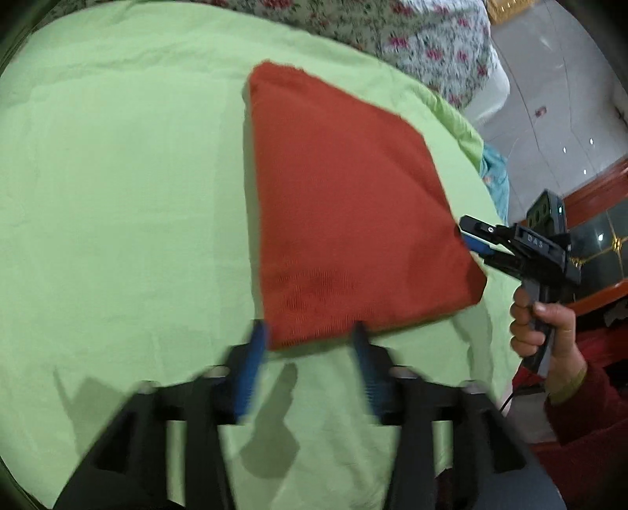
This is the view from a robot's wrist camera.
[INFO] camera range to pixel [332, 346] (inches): 7.3
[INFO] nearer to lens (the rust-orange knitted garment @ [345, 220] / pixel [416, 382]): pixel [416, 382]
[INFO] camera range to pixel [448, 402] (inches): 2.5
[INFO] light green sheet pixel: [118, 196]
